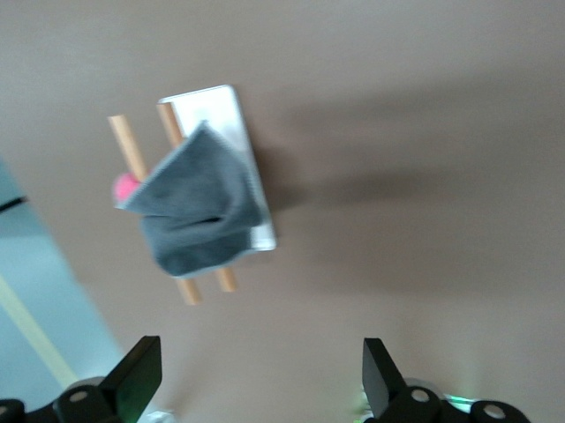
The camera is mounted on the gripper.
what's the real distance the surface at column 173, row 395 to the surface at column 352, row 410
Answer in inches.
17.1 inches
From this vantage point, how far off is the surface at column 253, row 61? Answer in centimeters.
38.9 centimeters
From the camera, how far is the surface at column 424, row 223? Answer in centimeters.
42.2 centimeters
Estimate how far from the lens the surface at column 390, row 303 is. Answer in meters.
0.496 meters
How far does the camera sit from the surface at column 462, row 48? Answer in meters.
0.327 meters
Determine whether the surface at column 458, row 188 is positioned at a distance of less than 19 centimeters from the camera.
No
